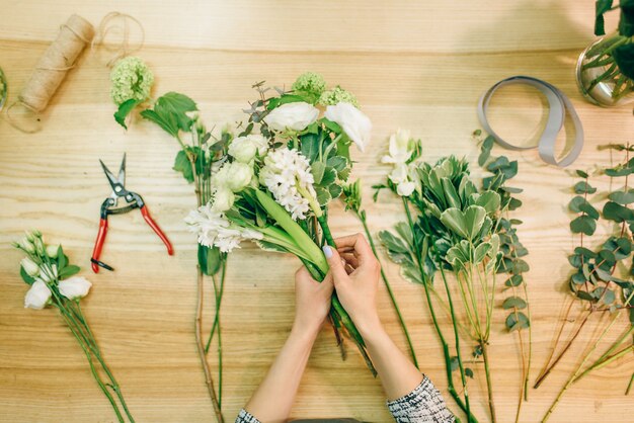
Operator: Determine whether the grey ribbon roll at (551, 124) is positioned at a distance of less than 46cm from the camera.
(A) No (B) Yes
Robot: A
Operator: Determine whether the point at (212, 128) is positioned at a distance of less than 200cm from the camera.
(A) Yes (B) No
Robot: A
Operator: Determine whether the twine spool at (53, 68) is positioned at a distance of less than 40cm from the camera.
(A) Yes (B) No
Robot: B
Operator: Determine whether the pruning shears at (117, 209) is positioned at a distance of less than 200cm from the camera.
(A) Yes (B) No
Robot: A
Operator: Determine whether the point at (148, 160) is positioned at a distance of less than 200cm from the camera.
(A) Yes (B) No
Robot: A
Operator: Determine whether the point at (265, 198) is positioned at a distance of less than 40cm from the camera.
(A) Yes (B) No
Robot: B
